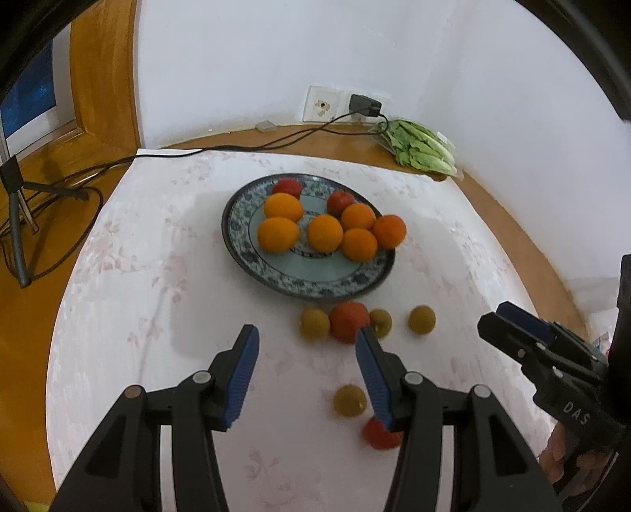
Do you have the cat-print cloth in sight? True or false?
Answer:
False.
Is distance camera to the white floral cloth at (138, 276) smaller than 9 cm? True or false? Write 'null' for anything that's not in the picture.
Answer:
False.
